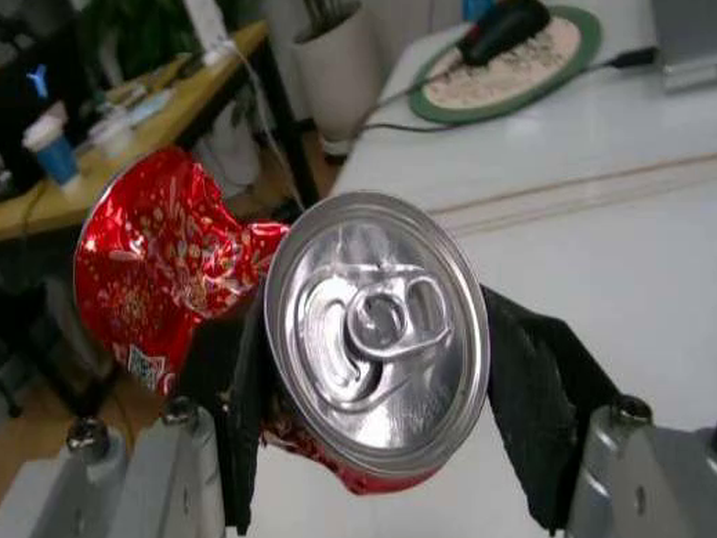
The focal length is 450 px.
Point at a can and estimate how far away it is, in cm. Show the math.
Location: (375, 313)
Edge pixels: (271, 347), (486, 336)
Span in pixels = √((486 − 271)² + (347 − 336)²) = 215 px
Actual span ≈ 5.3 cm
Distance = focal length × actual span / span in pixels = 450 × 5.3 / 215 = 11.1 cm
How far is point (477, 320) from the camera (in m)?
0.112
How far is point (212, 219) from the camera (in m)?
0.143
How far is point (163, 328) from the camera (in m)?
0.132
